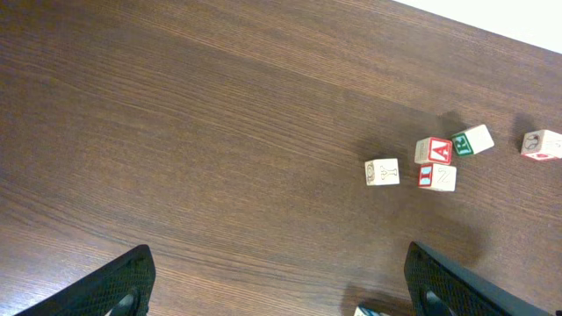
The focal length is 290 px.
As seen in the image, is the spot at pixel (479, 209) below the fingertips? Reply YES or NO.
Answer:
NO
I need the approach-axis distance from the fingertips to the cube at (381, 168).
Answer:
About 0.232 m
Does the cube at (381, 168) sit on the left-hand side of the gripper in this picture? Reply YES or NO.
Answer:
NO
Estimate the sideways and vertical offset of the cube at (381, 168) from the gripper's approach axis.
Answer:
Right by 0.120 m, then down by 0.089 m
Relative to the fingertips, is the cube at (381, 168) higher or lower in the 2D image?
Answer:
Higher
